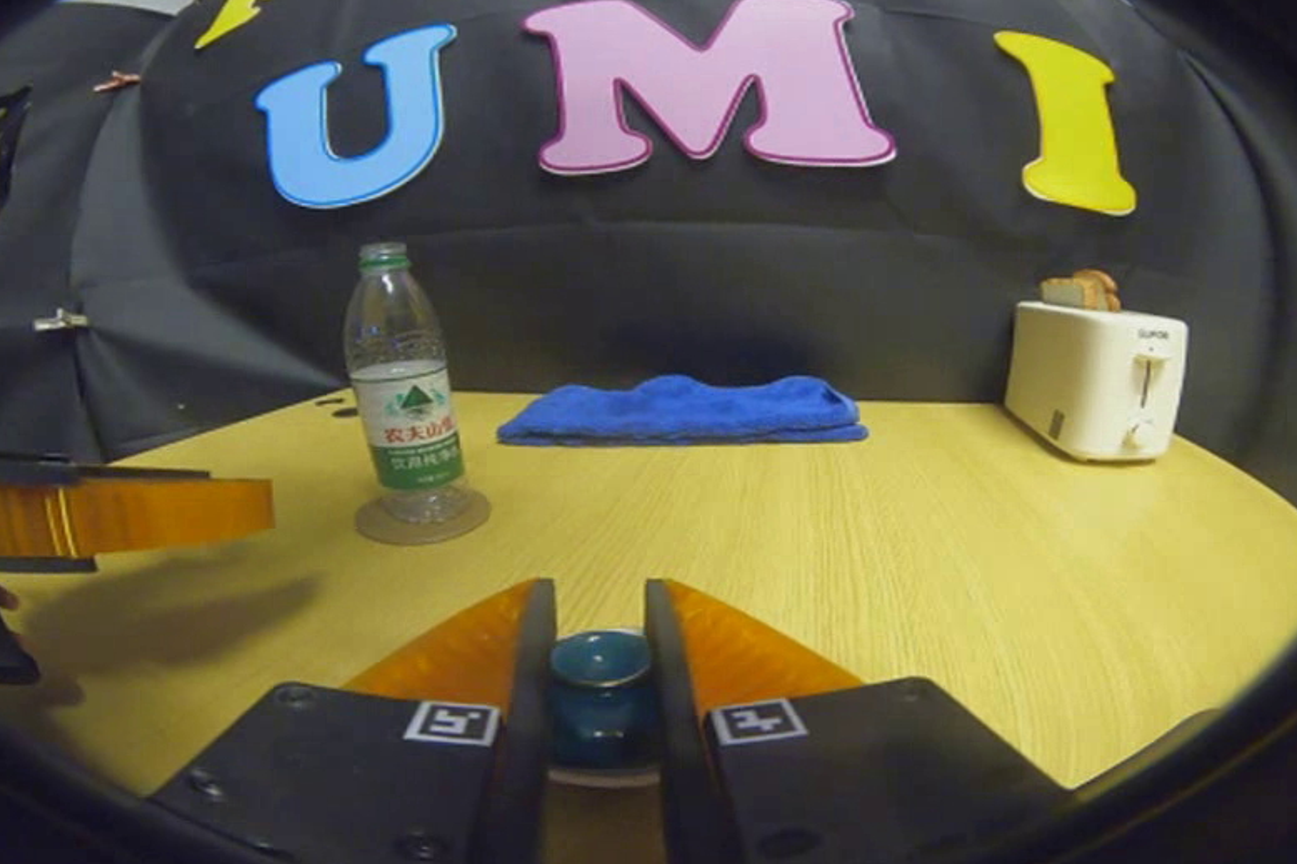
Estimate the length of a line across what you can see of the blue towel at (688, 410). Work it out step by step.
Physical span ~ 35.8 cm
Endpoints: (525, 410), (856, 410)
Span in pixels = 856 - 525 = 331 px
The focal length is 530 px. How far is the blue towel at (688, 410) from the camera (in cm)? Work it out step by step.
Depth = focal length * physical span / span in pixels = 530 * 35.8 / 331 = 57.3 cm
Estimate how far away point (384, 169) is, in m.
0.603
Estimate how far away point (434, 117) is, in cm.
56.2
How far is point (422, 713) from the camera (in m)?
0.067
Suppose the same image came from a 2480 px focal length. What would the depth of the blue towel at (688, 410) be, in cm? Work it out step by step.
Depth = focal length * physical span / span in pixels = 2480 * 35.8 / 331 = 268.2 cm
